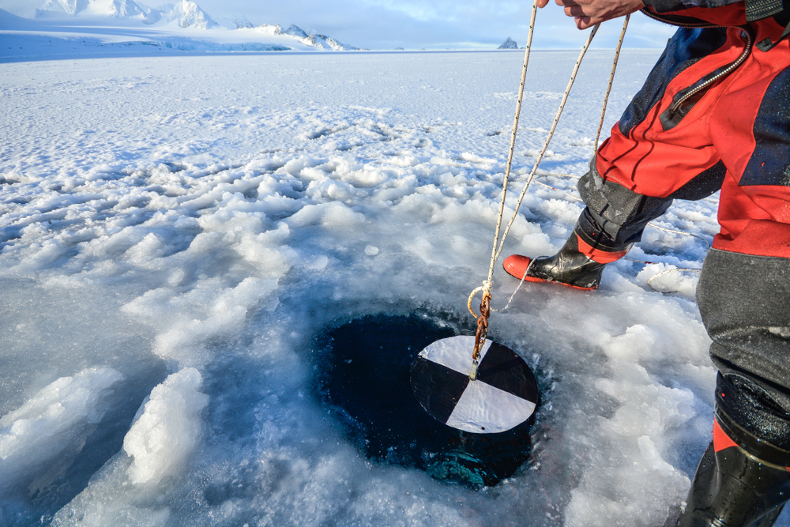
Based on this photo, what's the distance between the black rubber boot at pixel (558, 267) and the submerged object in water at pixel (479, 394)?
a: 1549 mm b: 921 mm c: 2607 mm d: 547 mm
d: 547 mm
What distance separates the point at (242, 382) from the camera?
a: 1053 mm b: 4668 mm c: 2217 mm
a: 1053 mm
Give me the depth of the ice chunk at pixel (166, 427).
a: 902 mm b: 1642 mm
a: 902 mm
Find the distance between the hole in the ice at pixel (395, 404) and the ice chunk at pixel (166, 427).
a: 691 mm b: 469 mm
b: 469 mm
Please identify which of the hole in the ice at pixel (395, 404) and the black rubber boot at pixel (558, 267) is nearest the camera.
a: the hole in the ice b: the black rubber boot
a: the hole in the ice
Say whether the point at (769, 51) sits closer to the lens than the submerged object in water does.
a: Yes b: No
a: Yes
